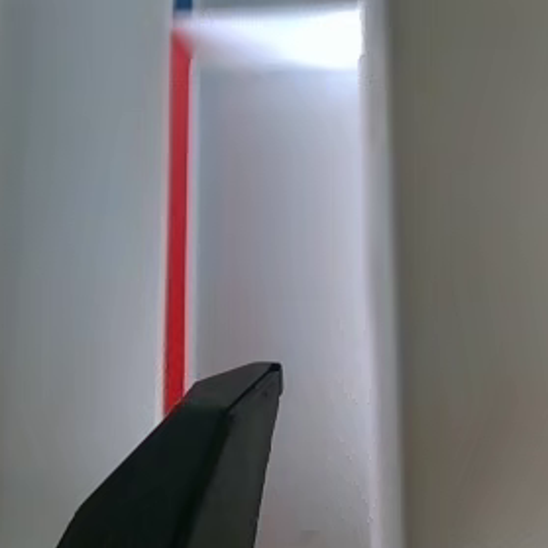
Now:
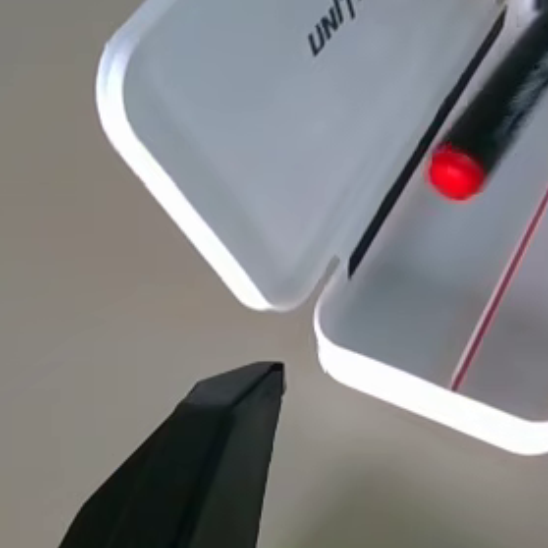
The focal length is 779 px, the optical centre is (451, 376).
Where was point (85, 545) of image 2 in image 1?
on the gripper
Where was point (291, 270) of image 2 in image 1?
out of view
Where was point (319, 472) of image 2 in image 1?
out of view
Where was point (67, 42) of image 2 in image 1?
out of view
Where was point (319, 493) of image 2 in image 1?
out of view
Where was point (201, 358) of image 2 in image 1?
out of view
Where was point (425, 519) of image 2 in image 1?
out of view
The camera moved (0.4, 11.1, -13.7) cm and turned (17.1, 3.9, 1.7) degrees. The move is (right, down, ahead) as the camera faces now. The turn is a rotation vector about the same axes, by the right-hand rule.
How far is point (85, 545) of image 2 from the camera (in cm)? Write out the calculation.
In image 1: it moves with the camera, so can't triangulate
Depth ≈ 7.8 cm
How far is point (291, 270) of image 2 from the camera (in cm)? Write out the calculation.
In image 1: out of view, so can't triangulate
Depth ≈ 22.9 cm
